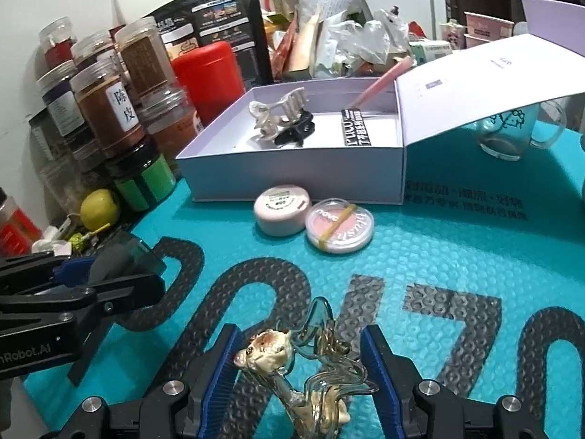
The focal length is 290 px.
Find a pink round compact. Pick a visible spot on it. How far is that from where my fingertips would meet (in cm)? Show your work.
Where the fingertips would meet: pixel (304, 333), depth: about 12.9 cm
Pink round compact: pixel (337, 226), depth: about 22.3 cm
Ahead = object depth - fingertip depth = 22.3 - 12.9 = 9.4 cm
Right of the fingertips: about 2.7 cm
Down from the fingertips: about -5.7 cm
Total distance = sqrt(ahead^2 + right^2 + down^2) = sqrt(9.4^2 + 2.7^2 + (-5.7)^2) = 11.3 cm
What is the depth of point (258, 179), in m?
0.263
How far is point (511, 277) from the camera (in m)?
0.173
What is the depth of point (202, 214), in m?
0.289
